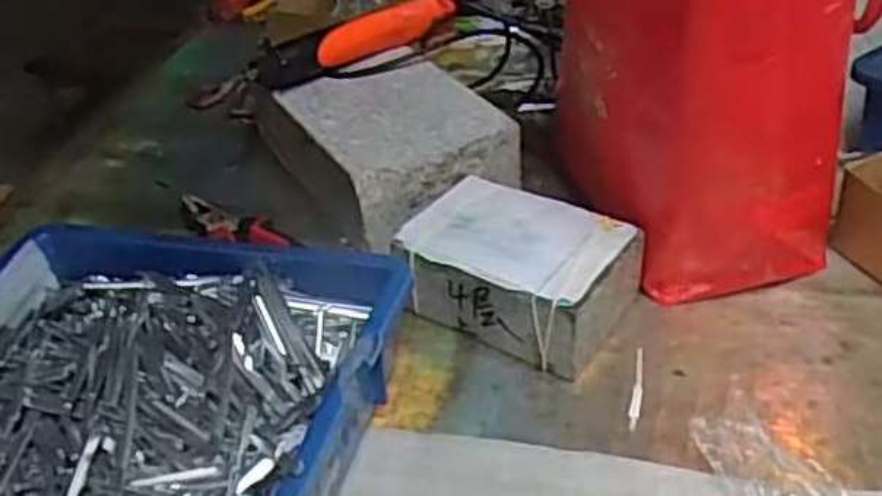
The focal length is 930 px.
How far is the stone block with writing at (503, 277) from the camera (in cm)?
65.6
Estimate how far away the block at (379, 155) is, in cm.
78.5
